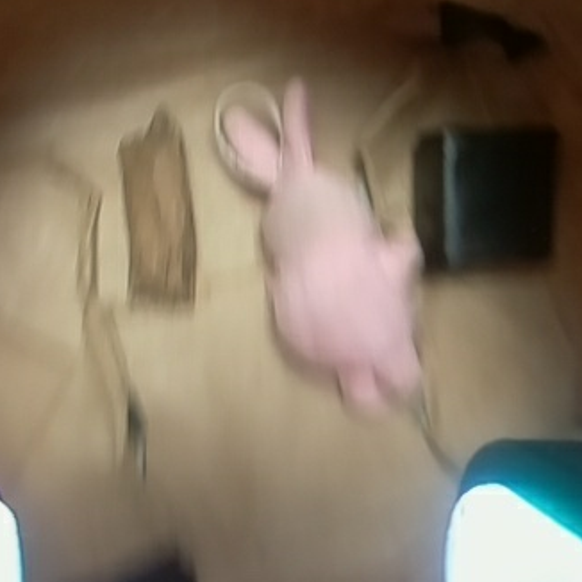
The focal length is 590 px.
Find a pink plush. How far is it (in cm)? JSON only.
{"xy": [340, 272], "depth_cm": 17.4}
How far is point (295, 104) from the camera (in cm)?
18.7
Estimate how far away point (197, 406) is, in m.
0.193
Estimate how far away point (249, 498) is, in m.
0.190
